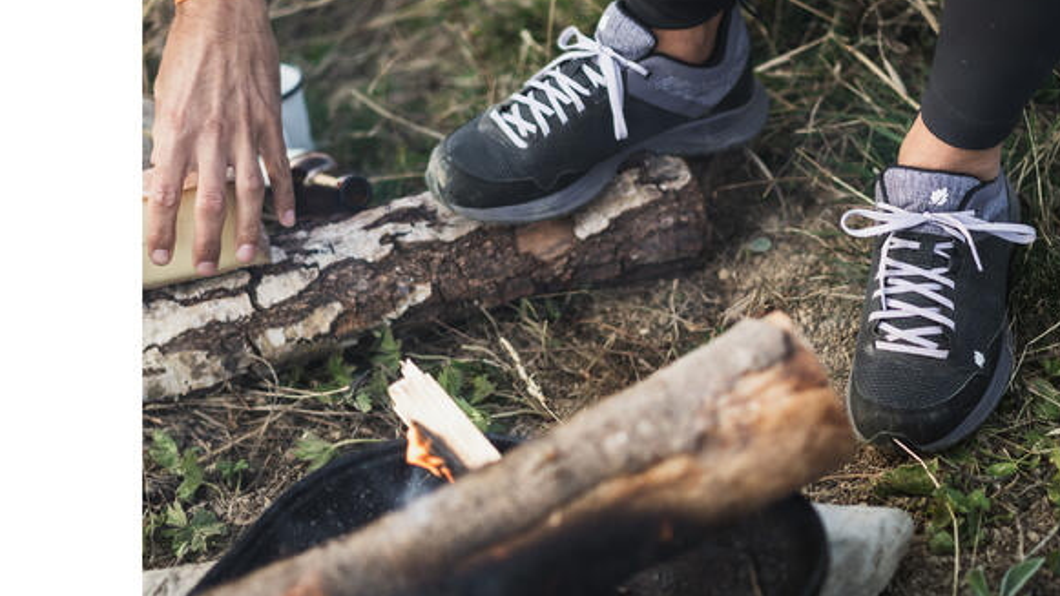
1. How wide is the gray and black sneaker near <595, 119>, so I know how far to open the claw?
4.6 in.
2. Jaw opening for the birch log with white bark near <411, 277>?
3.6 in.
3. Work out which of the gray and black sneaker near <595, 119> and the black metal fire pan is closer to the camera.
The black metal fire pan.
